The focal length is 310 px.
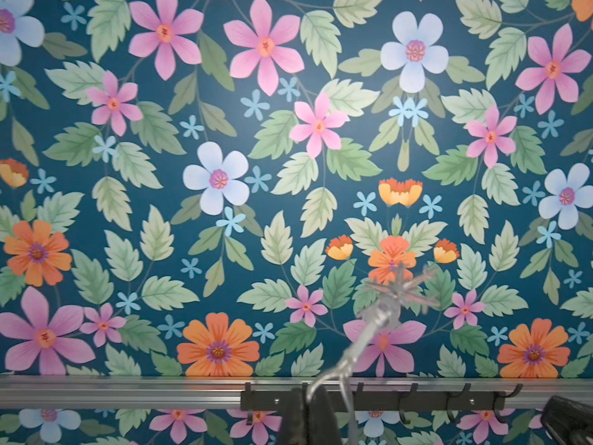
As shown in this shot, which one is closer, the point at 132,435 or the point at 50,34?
the point at 50,34

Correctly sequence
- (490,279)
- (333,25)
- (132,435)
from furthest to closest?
(132,435), (490,279), (333,25)

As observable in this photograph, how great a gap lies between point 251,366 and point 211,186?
266 mm

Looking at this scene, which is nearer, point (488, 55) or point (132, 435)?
point (488, 55)

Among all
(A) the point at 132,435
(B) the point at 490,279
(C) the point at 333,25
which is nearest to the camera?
(C) the point at 333,25

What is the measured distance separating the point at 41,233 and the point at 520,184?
2.216ft

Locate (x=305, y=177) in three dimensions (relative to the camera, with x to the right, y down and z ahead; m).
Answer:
(0.012, -0.059, 0.428)

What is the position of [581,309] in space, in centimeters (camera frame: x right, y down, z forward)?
(45.4, 12.9, 45.9)

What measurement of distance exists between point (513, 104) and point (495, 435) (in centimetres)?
50.7

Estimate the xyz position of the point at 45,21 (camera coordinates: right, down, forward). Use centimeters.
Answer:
(-30.3, -22.9, 39.4)

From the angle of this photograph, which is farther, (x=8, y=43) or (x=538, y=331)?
(x=538, y=331)

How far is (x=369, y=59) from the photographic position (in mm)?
400

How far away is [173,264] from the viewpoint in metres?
0.452

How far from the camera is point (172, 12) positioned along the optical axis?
392 mm

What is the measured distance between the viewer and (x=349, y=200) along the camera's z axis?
0.434 meters

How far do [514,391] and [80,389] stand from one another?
646 mm

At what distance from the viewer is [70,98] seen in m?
0.410

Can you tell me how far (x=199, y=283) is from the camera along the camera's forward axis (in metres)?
0.457

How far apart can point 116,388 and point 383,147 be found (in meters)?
0.503

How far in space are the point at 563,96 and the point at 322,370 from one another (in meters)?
0.512

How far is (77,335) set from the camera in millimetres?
471

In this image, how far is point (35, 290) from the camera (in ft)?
1.501

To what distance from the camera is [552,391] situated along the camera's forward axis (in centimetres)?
44.7
